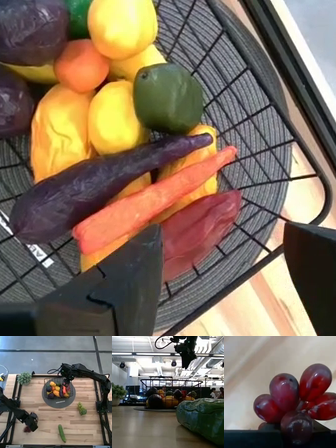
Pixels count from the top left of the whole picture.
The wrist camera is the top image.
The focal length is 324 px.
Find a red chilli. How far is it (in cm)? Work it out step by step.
Pixel: (204, 225)
Edge pixels: (180, 210), (213, 249)
Size in the image = √((213 − 180)² + (249 − 210)²) = 51 px
Real size ≈ 4.2 cm
Distance from the camera = focal length × real size / size in the image = 324 × 4.2 / 51 = 26.7 cm
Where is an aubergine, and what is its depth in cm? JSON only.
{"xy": [99, 180], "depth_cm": 23.5}
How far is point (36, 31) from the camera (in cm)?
21.9
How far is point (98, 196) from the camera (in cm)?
23.9
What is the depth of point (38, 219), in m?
0.227
